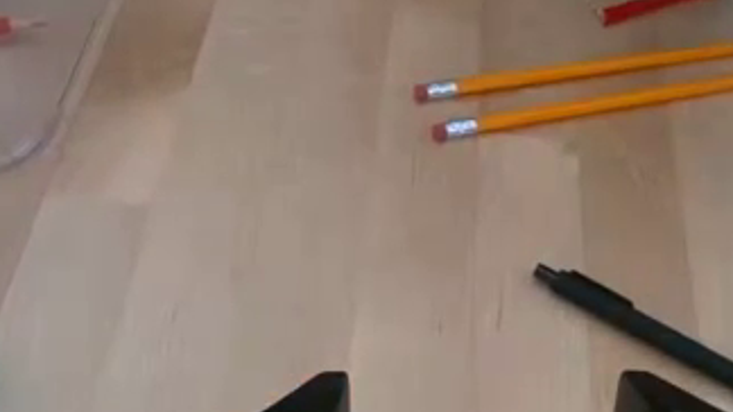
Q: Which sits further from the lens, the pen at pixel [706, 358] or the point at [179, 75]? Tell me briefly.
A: It's the point at [179, 75].
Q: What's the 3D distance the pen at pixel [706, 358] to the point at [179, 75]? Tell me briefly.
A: Around 27.6 cm, point to point.
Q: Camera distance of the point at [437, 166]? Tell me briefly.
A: Depth: 34.3 cm.
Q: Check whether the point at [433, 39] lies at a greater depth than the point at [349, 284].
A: Yes.
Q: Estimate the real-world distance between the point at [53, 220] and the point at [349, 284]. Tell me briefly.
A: Around 13.2 cm, point to point.
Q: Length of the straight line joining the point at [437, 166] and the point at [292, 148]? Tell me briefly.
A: roughly 6.8 cm
